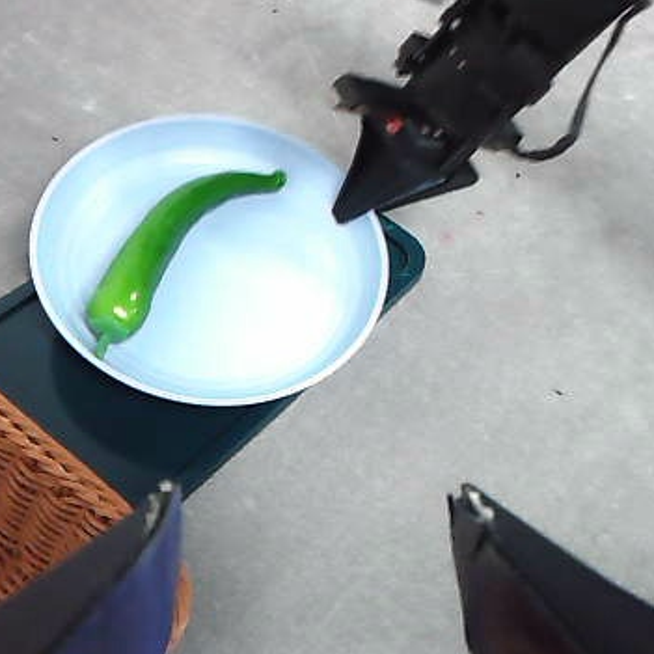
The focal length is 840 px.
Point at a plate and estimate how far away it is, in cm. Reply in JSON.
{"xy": [271, 295], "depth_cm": 52.2}
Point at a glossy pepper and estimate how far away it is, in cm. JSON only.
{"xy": [122, 300], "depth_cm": 45.7}
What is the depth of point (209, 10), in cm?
68.5
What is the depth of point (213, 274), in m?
0.525
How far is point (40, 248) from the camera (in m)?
0.474
